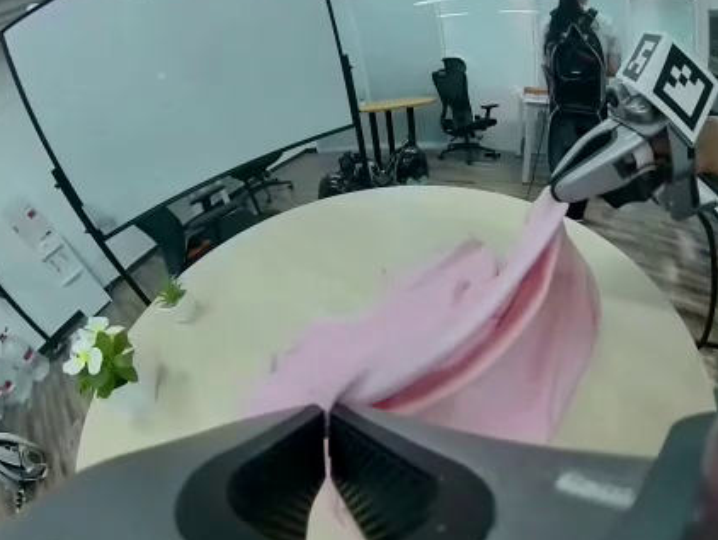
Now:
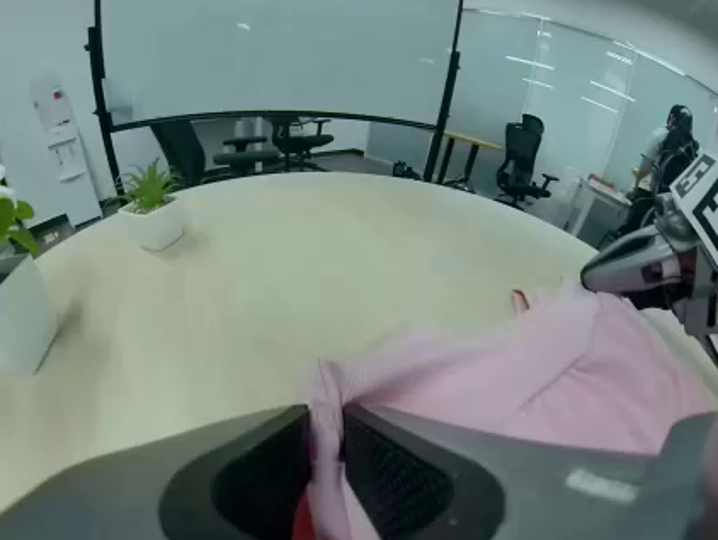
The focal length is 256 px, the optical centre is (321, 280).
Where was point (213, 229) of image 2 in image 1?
[213, 296]
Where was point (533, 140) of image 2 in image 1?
[460, 80]
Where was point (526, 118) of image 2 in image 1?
[447, 62]
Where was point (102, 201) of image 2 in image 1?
[106, 287]
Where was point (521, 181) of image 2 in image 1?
[464, 120]
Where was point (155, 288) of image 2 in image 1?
[197, 341]
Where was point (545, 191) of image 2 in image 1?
[490, 120]
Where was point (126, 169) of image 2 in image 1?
[116, 251]
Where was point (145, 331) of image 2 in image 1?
[201, 361]
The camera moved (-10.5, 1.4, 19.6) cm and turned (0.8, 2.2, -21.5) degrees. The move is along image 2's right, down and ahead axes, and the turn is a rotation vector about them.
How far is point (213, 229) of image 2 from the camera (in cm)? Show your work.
Same point in image 1: (213, 296)
Lens distortion: small
Without the rotation = (213, 296) rotated by (-0.8, -2.2, 21.5) degrees = (202, 257)
Shift in y = 257 - 229 = 28 px
Pixels from centre = 257 - 280 = -23 px
Depth = (focal length · move down - pixels from centre · move ahead) / shift = (256 · 1.4 - (-23) · 19.6) / 28 = (358.4 - (-450.8)) / 28 = 809.2 / 28 = 28.9 cm
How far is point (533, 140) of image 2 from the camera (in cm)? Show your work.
Same point in image 1: (460, 80)
Lens distortion: too large to triangulate
Estimated depth ≈ 187.6 cm
